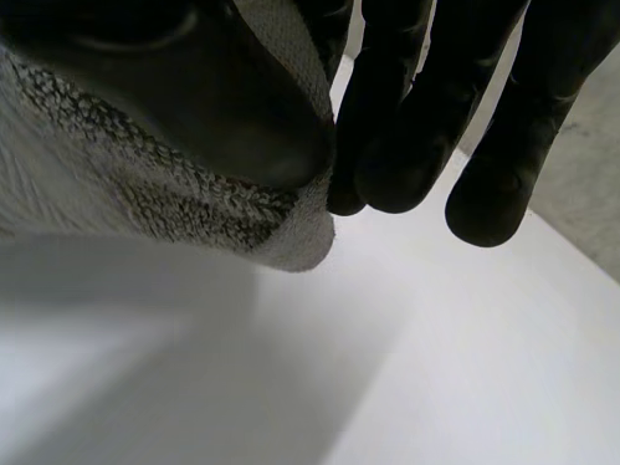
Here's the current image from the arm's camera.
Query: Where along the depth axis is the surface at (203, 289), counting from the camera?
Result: ~23.4 cm
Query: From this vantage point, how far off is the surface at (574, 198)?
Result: ~60.7 cm
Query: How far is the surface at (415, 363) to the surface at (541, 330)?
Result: ~17.1 cm
